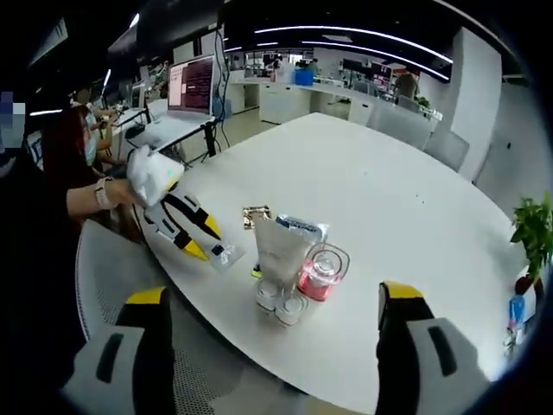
The spot at pixel <315, 97> appears at a camera distance of 257.0 centimetres.
The depth gap between the tall white tube at pixel <281, 246> and the farther spot at pixel <128, 268> is 12.6 centimetres.
From the camera's viewpoint, the farther of the pink-based jar at pixel <320, 275> and the spot at pixel <209, 257> is the spot at pixel <209, 257>.
The photo places the spot at pixel <258, 54> at a depth of 386.9 centimetres.
distance from the tall white tube at pixel <281, 246> to the pink-based jar at pixel <320, 275> is roughly 4.4 centimetres
